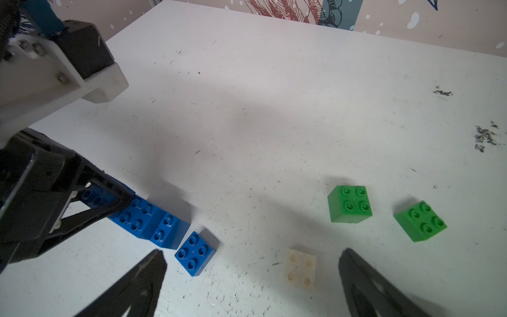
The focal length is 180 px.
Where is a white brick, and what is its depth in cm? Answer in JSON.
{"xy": [301, 270], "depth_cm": 18.5}
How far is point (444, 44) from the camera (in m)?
0.391
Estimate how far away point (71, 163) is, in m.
0.117
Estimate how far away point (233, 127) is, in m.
0.309
